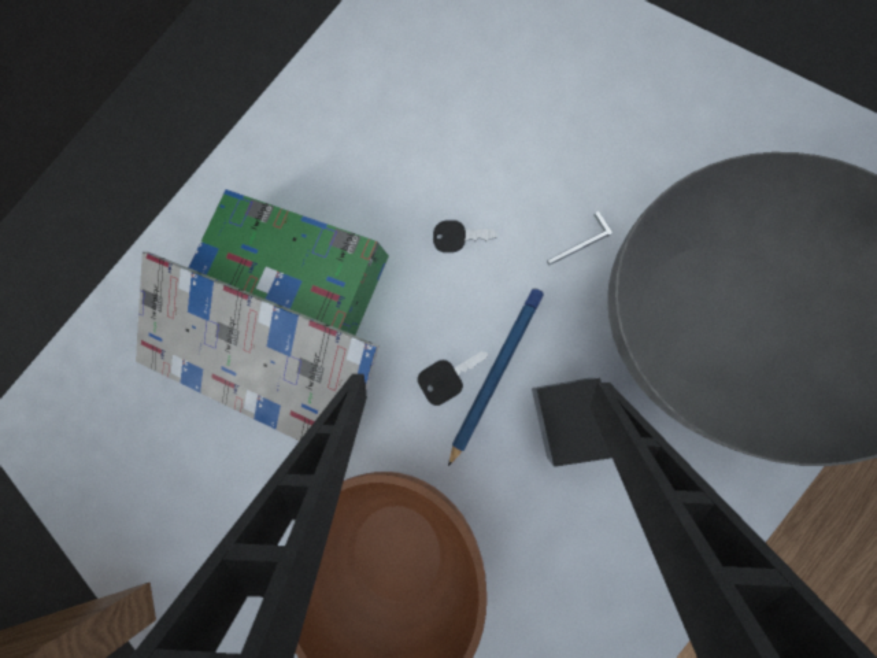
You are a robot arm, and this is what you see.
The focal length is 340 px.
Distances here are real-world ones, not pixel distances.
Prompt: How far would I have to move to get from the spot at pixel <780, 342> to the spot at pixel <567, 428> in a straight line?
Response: Roughly 12.8 centimeters

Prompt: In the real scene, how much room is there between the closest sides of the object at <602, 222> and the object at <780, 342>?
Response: Roughly 2.3 centimeters

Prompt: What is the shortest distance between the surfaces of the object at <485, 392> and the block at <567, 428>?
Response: Roughly 1.9 centimeters

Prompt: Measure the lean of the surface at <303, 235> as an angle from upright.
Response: Roughly 90°

